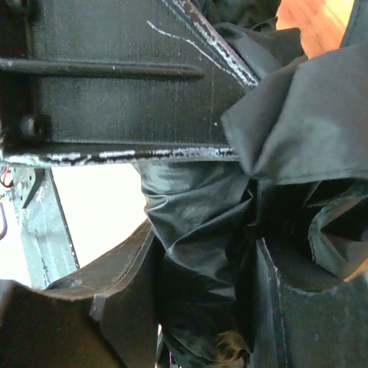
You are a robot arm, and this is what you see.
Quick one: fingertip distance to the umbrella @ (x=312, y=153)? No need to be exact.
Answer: 8 centimeters
